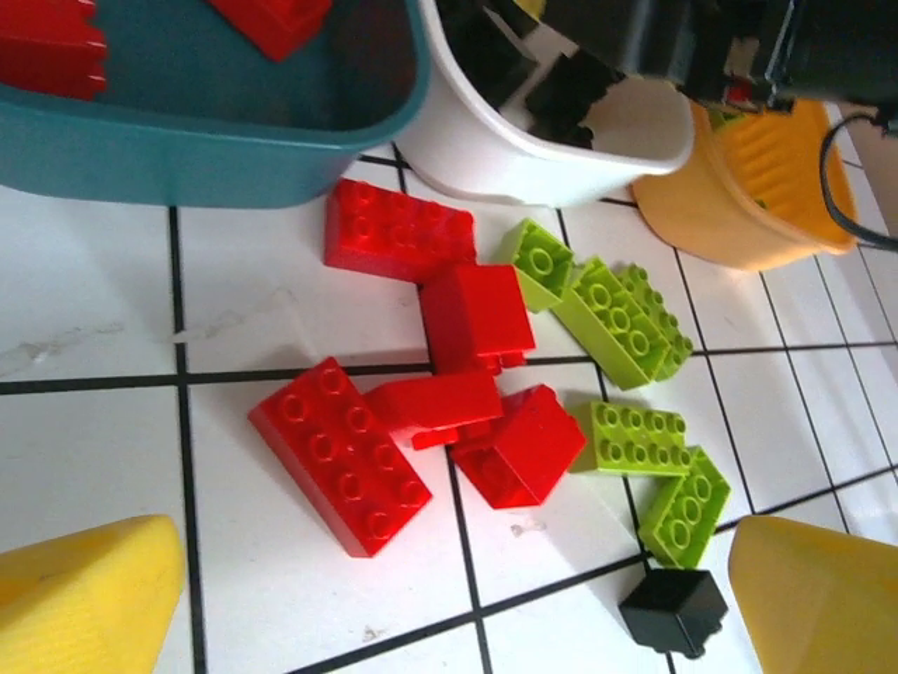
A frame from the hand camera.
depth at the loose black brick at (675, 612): 0.23 metres
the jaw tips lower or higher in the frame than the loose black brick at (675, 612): higher
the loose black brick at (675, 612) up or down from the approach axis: down
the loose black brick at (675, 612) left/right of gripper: right
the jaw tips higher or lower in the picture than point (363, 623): higher
